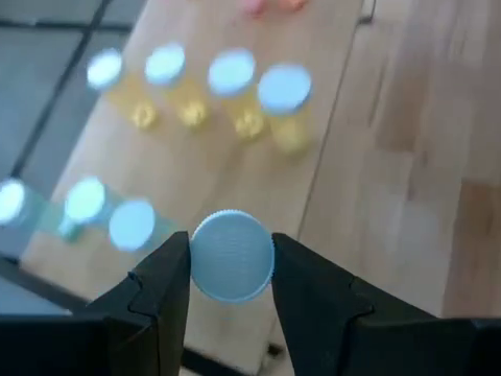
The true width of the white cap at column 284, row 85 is 2.7 centimeters.
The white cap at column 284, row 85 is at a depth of 17.3 centimeters.
